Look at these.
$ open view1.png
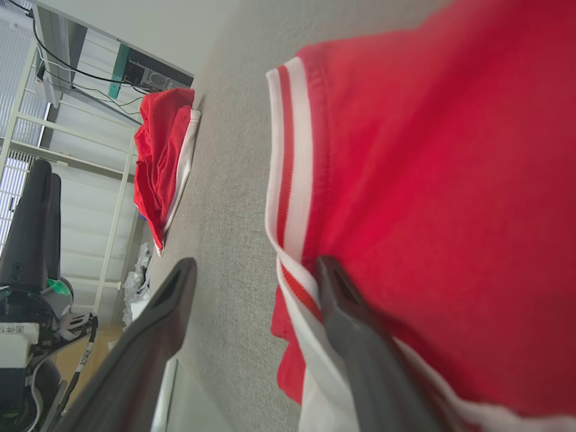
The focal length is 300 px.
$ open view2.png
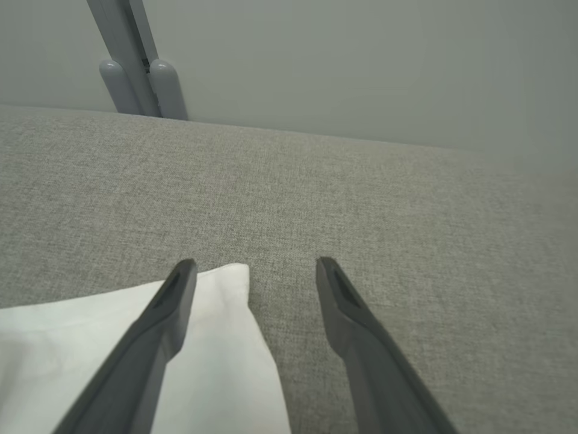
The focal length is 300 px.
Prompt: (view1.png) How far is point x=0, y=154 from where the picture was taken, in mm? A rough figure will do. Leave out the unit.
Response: 1821

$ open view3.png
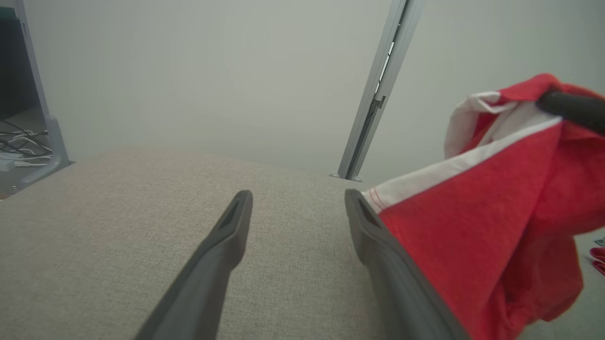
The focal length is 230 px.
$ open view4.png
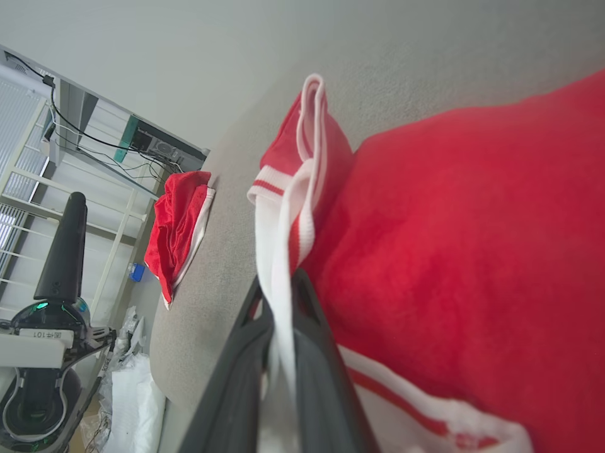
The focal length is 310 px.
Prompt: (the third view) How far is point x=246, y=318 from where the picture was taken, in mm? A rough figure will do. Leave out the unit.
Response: 183

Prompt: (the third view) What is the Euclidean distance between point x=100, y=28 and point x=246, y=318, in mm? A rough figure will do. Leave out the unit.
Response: 804

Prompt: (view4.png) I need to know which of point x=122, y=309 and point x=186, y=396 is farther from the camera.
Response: point x=122, y=309

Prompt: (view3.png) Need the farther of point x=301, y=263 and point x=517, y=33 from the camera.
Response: point x=517, y=33

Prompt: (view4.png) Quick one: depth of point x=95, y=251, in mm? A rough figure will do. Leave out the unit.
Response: 2205

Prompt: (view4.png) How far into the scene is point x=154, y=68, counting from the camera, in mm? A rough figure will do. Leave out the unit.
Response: 849

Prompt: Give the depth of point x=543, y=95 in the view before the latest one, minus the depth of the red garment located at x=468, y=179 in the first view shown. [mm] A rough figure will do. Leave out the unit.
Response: 49

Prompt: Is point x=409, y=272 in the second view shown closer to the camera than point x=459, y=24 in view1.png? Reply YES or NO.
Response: NO

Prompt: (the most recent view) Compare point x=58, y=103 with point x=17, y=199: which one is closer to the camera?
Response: point x=58, y=103

